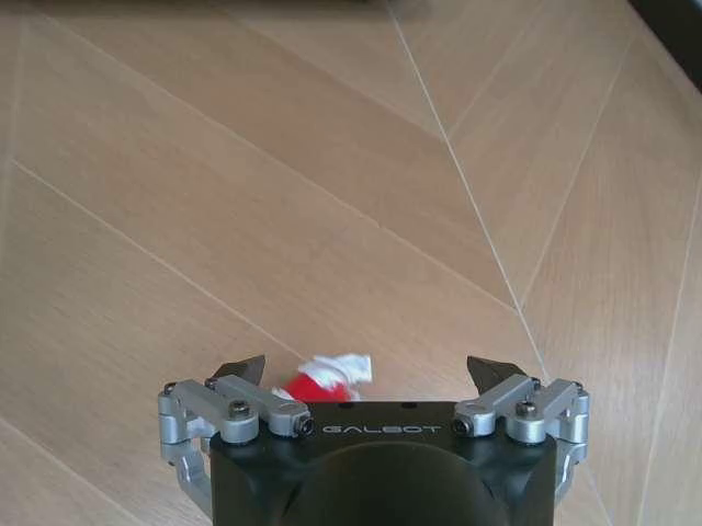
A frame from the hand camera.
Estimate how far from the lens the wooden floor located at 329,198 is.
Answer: 15.4 in.
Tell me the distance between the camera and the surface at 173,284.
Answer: 12.8 in.
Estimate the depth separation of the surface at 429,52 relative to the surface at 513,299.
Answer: 5.8 in.
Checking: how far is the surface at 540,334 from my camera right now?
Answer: 14.5 in.
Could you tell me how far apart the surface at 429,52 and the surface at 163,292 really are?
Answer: 16.7 in.
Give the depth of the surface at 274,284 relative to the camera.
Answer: 13.5 in.
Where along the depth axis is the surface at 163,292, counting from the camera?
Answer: 12.6 in.
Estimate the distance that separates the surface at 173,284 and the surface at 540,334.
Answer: 12.0 in.
